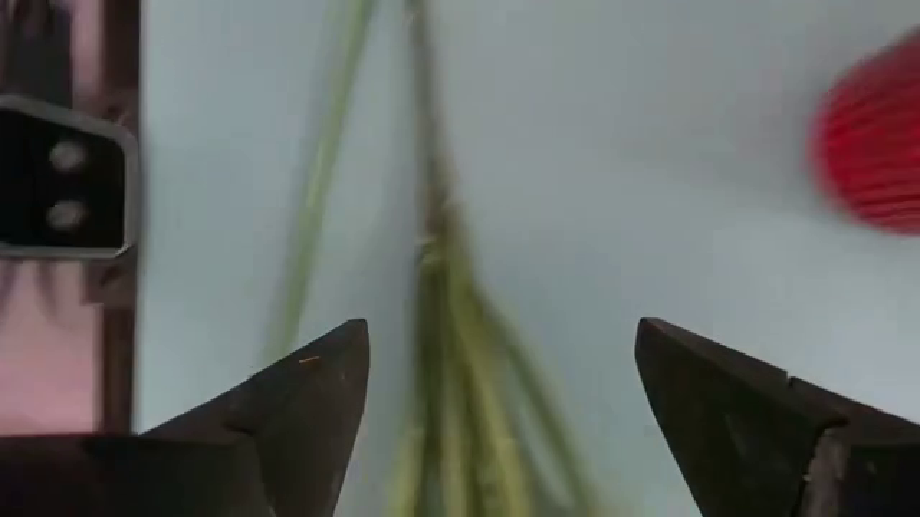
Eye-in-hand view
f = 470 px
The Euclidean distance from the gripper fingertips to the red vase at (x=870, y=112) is 4.6 inches.
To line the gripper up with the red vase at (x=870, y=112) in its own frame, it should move 3.9 inches to the right and 1.9 inches up.
